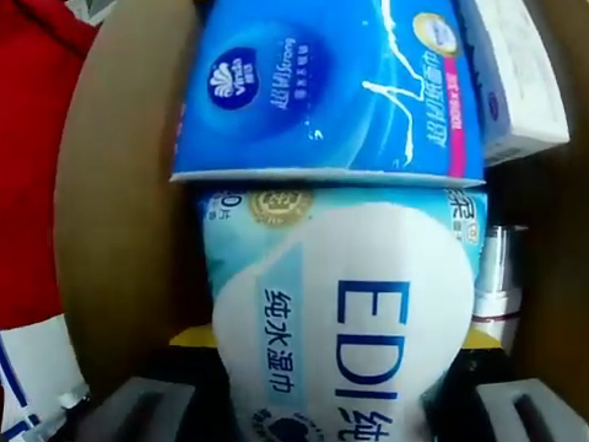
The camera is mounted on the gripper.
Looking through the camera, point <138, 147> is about 6.6 centimeters away.
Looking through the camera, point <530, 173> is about 7.3 centimeters away.
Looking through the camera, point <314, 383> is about 6.3 centimeters away.
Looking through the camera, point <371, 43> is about 5.7 centimeters away.
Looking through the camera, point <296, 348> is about 6.5 centimeters away.
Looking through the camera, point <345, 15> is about 5.8 centimeters away.
